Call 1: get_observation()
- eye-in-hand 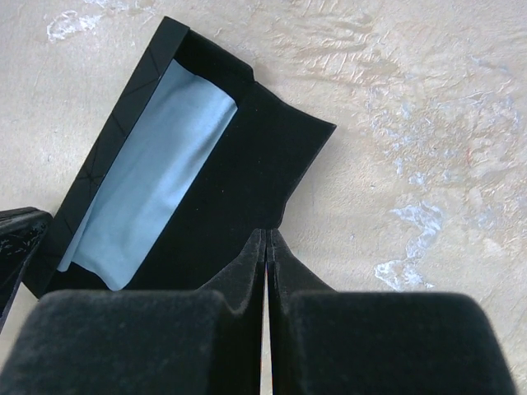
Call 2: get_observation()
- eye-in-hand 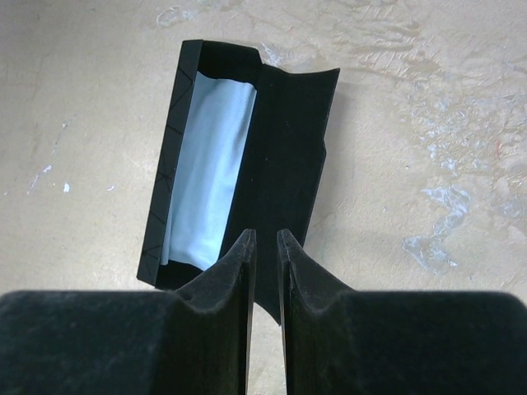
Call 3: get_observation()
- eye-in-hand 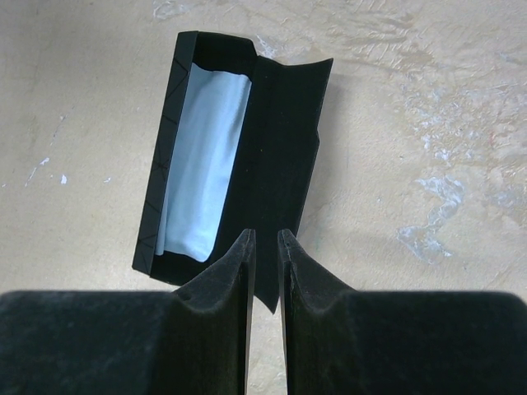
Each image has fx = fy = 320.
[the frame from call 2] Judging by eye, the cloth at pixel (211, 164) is 0.228 m from the camera.
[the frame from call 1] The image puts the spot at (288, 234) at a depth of 0.196 m.
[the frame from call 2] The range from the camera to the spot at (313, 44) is 0.223 m.
